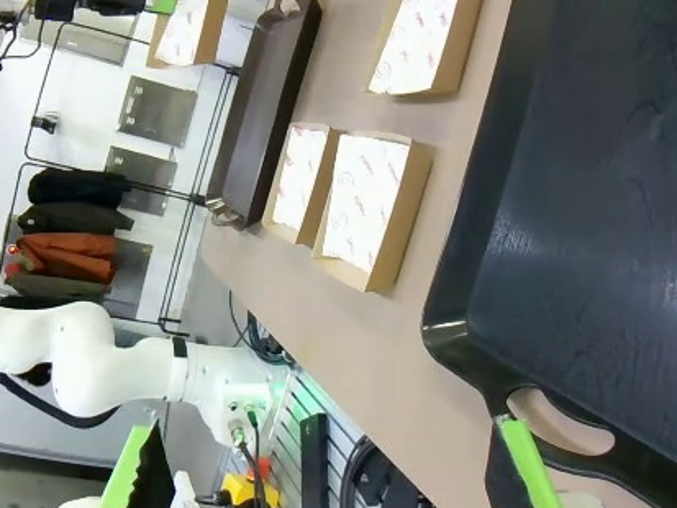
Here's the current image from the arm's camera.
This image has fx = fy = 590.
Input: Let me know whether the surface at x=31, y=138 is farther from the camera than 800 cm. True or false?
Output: false
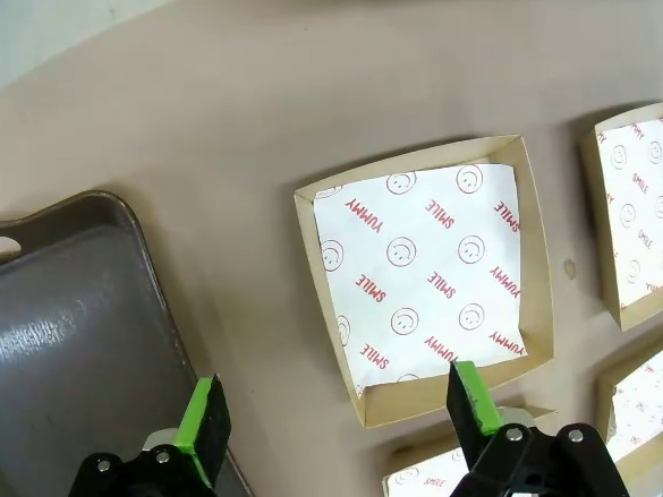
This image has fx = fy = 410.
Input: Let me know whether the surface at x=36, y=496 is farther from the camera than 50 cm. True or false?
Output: false
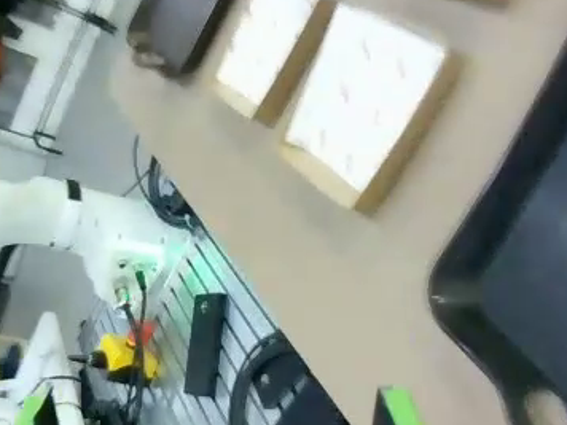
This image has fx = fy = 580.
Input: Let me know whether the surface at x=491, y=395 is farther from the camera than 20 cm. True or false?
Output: true
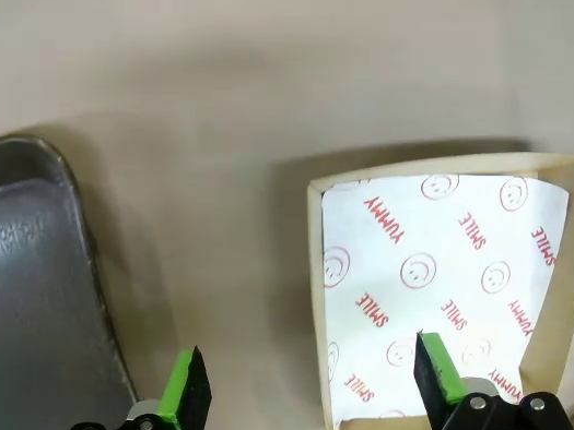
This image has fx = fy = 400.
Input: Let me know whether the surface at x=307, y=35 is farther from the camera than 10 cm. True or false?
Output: true
